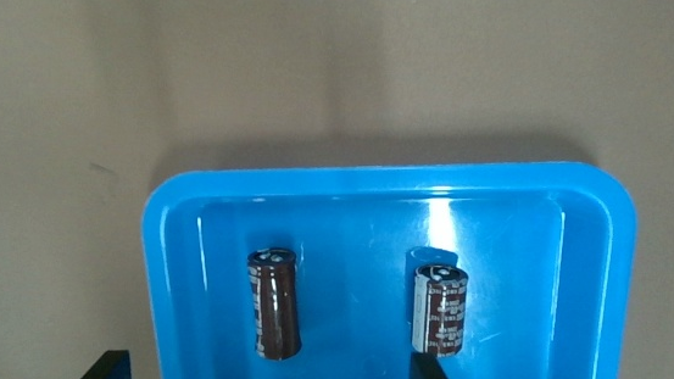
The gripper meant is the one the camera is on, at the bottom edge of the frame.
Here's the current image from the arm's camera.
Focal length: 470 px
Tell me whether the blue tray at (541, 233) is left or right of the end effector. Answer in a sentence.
To center on the blue tray at (541, 233), the arm must translate right.
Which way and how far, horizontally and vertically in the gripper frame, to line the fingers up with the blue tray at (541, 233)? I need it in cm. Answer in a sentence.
The alignment correction needed for the blue tray at (541, 233) in the gripper's own frame is 15.0 centimetres to the right and 3.3 centimetres up.
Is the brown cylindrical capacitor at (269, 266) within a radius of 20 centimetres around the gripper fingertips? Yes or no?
yes
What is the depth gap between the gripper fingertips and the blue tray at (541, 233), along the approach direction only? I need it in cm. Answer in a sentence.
In the pointing direction, the distance still to close between the jaws and the blue tray at (541, 233) is 11.1 centimetres.
